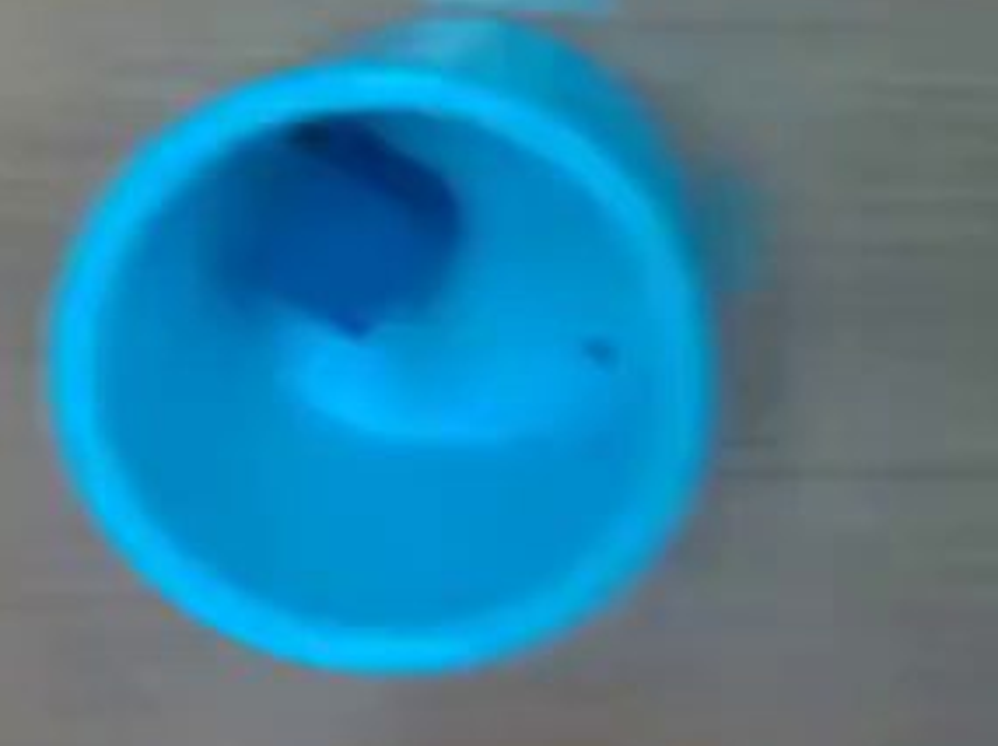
Prompt: Could you tell me the width of the light blue bin? [cm]
Response: 10.2

Prompt: What's the camera depth reading for the light blue bin? [cm]
Response: 39.9

